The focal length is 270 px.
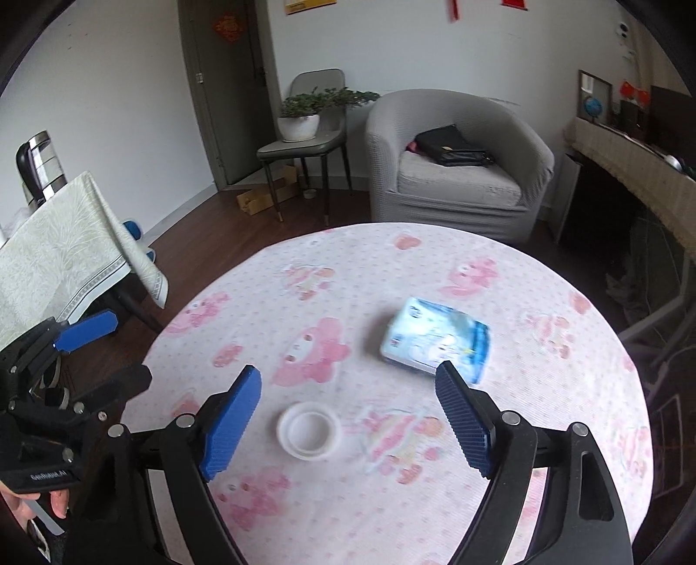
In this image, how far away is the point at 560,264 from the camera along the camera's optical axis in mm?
1004

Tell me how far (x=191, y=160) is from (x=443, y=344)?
2.368m

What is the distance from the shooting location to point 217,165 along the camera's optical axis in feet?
6.515

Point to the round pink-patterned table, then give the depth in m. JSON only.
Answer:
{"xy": [544, 391], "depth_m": 0.153}

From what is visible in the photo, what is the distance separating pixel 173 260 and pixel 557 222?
221.6 cm

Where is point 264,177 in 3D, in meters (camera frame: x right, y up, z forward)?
(-0.743, 1.034, 2.159)

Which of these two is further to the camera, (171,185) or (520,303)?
(171,185)

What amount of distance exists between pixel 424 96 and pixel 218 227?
144.8cm

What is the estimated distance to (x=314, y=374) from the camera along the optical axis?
0.193 meters

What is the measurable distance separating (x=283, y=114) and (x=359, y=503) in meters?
1.396

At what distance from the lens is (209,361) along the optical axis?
0.678 feet

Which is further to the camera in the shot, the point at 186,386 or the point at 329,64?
the point at 329,64

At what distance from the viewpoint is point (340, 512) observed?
4.67 inches

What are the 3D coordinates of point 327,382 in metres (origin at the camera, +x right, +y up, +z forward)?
(-0.014, -0.065, 0.187)

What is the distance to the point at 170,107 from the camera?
1347 millimetres

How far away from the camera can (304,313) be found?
238 mm

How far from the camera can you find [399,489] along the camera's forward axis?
12.6 cm

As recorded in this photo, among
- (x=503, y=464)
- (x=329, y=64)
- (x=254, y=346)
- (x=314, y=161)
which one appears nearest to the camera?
(x=503, y=464)
